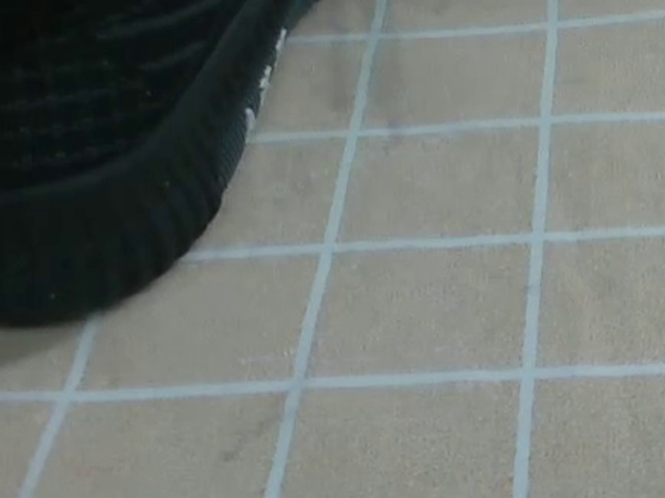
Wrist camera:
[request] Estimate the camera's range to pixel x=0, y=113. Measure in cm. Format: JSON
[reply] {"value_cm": 26.4}
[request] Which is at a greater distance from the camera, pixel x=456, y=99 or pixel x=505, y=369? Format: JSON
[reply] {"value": "pixel x=456, y=99"}
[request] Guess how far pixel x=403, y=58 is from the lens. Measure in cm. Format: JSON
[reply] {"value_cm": 32.7}
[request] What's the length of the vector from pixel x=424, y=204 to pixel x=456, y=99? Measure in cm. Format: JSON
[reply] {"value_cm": 3.4}
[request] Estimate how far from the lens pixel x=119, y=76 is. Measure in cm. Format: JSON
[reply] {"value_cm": 27.2}
